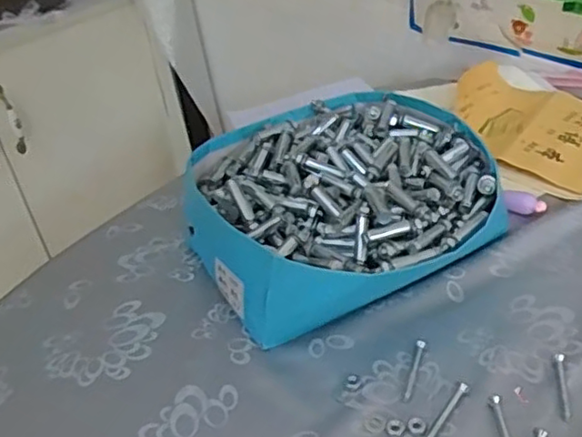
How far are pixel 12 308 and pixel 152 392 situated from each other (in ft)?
0.649

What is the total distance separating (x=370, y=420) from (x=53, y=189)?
989mm

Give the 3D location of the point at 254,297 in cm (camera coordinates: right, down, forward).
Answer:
(-3.0, 6.5, 53.3)

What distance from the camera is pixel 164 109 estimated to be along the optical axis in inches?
54.03

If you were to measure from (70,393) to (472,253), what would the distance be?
0.379 m

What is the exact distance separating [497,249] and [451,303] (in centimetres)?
8.6

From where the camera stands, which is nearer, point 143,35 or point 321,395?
point 321,395

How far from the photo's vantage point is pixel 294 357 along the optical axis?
0.542 metres

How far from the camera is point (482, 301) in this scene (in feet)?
1.856

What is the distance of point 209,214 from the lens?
0.581 metres

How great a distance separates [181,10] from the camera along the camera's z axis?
1.320 m

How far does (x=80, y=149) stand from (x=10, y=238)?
21.6 cm

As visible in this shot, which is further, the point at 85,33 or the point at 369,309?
the point at 85,33

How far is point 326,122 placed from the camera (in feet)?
2.239

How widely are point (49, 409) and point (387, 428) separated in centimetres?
26.9

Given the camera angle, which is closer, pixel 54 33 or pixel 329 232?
pixel 329 232

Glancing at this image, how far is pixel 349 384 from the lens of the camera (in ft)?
1.659

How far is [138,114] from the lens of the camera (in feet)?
4.420

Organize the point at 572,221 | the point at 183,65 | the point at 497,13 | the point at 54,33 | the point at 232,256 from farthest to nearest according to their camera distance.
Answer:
1. the point at 183,65
2. the point at 54,33
3. the point at 497,13
4. the point at 572,221
5. the point at 232,256

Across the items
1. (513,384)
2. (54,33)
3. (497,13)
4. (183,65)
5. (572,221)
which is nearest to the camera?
(513,384)

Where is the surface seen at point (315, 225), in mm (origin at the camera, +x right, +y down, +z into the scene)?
(22, 6, 575)

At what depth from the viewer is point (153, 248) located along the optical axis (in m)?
0.673

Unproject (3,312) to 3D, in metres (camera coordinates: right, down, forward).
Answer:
(-0.275, 0.090, 0.624)
